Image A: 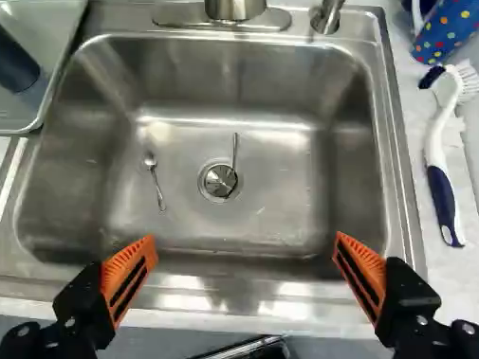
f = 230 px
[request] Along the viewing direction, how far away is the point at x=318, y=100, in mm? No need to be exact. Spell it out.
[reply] five hundred thirteen millimetres
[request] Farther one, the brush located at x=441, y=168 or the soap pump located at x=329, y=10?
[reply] the soap pump
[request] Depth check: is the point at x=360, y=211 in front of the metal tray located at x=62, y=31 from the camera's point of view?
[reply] yes
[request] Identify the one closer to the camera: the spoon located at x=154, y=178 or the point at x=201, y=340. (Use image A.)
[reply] the spoon located at x=154, y=178
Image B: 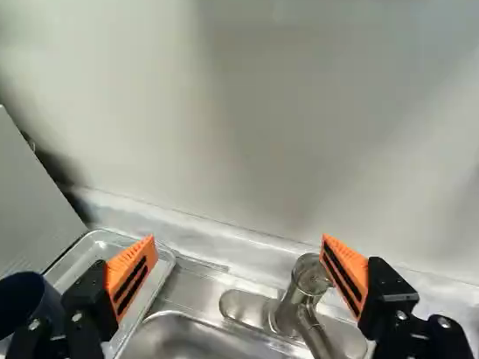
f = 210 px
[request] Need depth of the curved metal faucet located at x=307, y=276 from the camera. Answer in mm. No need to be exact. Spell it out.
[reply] two hundred fifty-two millimetres
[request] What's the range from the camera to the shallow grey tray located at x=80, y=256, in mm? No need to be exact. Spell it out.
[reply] four hundred fifty-two millimetres
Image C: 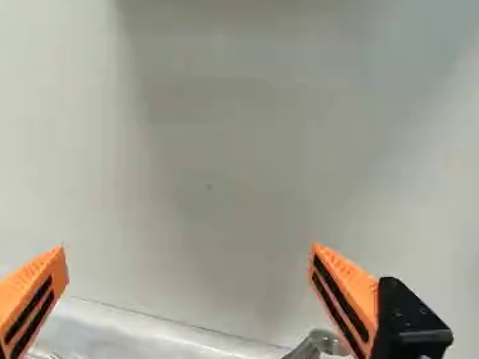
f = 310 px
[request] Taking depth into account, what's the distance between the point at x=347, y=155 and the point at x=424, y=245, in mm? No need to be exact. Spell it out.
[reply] one hundred fifteen millimetres
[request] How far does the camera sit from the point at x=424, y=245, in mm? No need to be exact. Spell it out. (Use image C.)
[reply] three hundred sixteen millimetres
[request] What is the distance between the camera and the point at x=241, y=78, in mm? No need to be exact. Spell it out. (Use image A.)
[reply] four hundred ninety-nine millimetres
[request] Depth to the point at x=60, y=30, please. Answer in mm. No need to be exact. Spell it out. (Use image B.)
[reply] two hundred eighty-one millimetres
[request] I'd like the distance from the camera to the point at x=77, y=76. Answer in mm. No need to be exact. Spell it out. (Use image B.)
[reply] three hundred seventeen millimetres
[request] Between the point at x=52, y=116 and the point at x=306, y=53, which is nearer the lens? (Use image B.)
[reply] the point at x=306, y=53
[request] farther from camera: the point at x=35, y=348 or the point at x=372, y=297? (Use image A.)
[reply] the point at x=372, y=297
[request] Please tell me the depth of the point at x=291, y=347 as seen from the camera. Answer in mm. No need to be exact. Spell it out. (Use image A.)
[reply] nine hundred thirty-six millimetres
